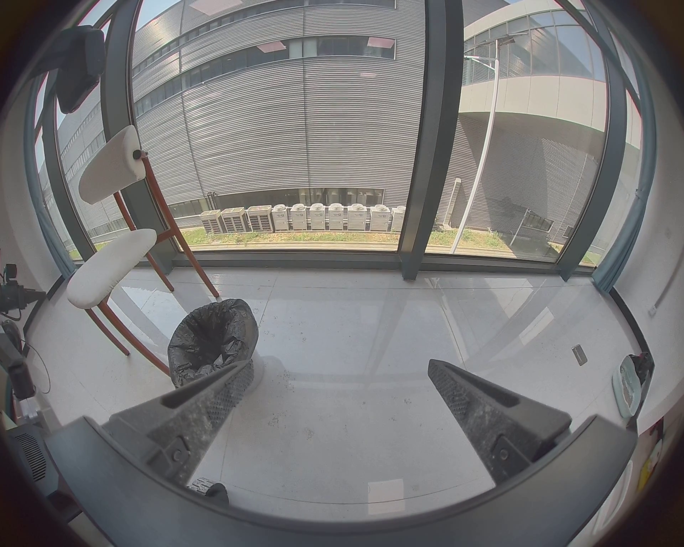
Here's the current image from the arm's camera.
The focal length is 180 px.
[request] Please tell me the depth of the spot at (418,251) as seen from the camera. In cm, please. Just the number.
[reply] 79.6
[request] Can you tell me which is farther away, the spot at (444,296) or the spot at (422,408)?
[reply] spot at (444,296)
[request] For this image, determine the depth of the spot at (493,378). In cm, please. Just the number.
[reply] 51.2
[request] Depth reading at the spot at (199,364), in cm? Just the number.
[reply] 42.1
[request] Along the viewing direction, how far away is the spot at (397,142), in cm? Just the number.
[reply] 64.7
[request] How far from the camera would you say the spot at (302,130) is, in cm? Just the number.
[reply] 63.4
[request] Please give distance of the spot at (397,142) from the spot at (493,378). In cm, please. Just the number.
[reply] 100.5
